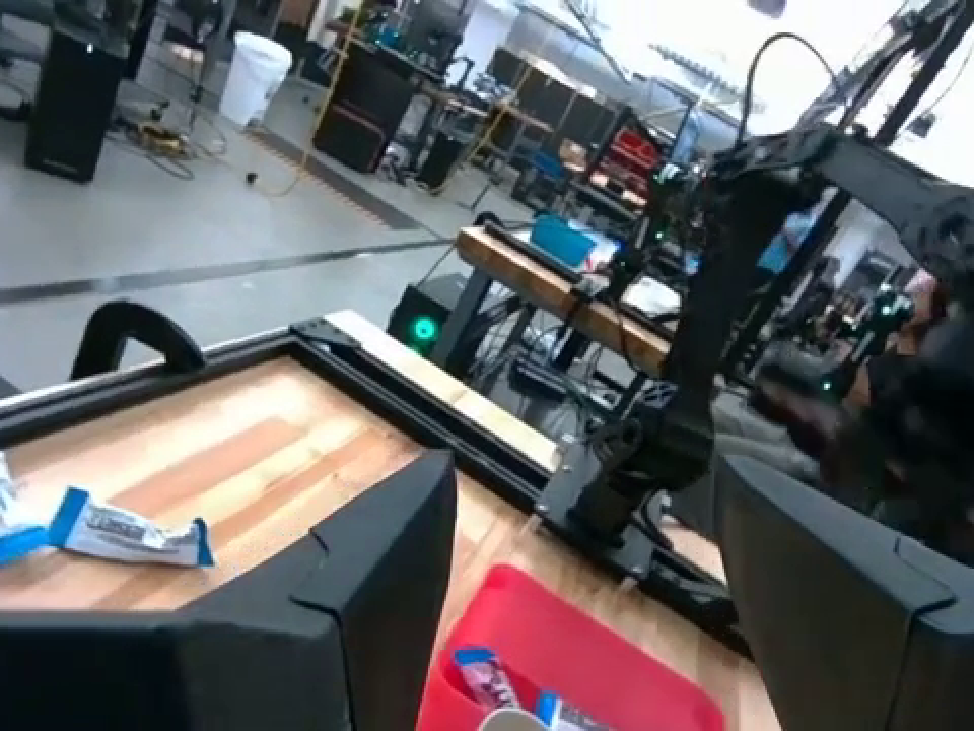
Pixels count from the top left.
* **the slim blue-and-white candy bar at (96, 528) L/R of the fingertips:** Left.
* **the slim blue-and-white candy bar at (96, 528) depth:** 38.0 cm.
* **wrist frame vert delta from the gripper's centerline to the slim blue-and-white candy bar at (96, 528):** Down by 16.1 cm.
